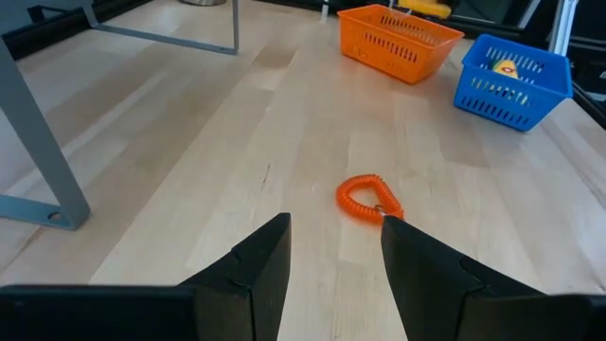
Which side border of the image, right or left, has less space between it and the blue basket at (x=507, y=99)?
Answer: Right
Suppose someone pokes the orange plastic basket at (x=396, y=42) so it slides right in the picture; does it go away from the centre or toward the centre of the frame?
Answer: Away from the centre
